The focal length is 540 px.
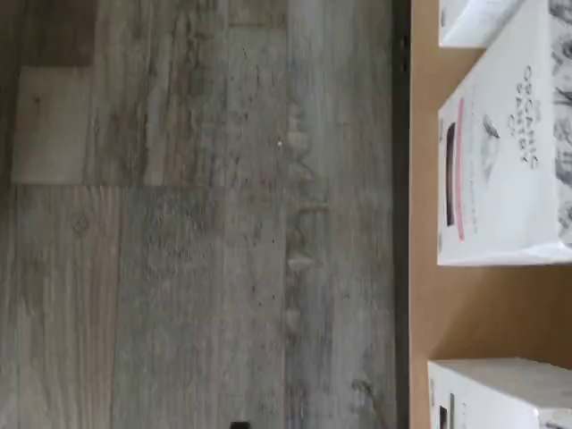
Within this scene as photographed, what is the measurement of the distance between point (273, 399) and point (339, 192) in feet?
0.608

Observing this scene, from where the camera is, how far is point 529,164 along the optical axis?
0.246m

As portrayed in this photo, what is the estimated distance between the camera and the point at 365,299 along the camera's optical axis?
0.467 meters

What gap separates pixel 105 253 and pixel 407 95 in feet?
0.936

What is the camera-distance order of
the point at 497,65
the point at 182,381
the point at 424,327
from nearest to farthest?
1. the point at 497,65
2. the point at 424,327
3. the point at 182,381

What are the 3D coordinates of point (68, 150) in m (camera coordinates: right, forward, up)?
(-0.197, 0.475, 0.064)

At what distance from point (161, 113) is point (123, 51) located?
6.7cm

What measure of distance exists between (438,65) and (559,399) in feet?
0.901

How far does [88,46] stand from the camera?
1.601 ft

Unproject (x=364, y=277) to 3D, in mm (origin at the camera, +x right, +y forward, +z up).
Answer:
(61, 469, -46)

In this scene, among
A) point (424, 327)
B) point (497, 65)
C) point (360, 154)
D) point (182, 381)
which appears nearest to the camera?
point (497, 65)

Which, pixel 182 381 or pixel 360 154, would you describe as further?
pixel 360 154

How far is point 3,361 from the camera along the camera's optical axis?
0.453 meters

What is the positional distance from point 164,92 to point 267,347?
0.243 metres

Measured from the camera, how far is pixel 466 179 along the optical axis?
33.0 cm

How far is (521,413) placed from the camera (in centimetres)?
22.6

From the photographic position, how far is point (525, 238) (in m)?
0.252

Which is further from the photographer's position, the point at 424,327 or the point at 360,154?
the point at 360,154

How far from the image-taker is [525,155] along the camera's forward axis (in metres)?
0.252

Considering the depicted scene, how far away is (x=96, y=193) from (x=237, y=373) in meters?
0.197

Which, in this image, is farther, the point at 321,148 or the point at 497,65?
the point at 321,148

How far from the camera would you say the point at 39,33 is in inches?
19.26

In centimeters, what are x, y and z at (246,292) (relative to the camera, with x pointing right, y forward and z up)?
(-4.1, 46.4, -5.9)
